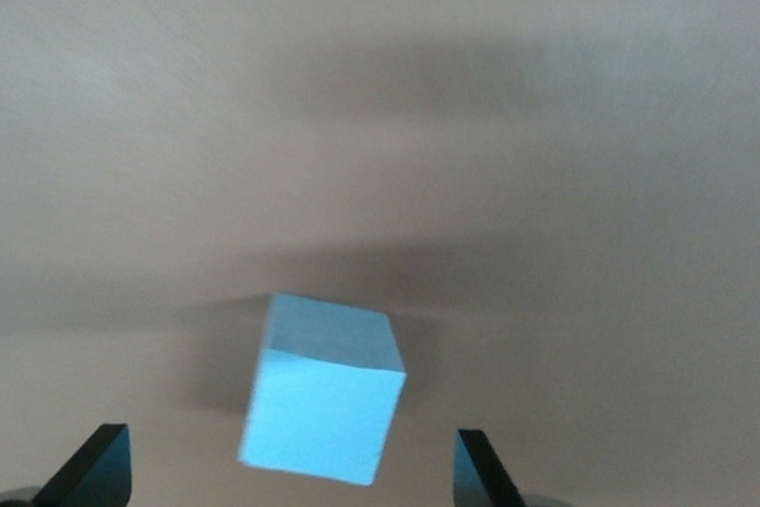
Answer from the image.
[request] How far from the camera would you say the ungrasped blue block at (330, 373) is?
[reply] Roughly 9.0 inches
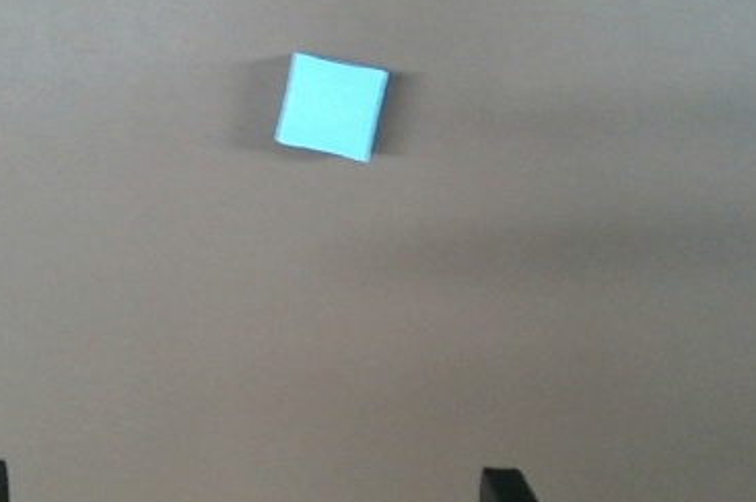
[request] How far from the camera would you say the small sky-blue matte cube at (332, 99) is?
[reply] Roughly 20.1 inches
